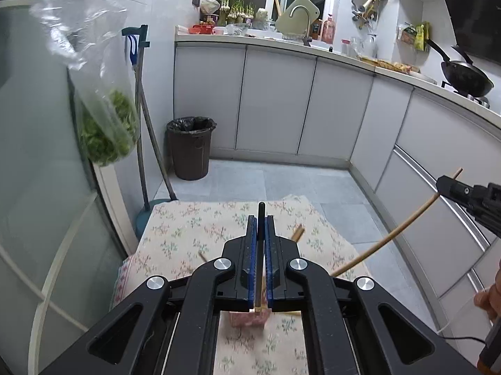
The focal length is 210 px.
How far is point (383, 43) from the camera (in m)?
1.345
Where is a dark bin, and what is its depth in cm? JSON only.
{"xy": [189, 134], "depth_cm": 102.0}
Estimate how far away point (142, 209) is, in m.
0.819
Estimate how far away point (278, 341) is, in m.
0.324
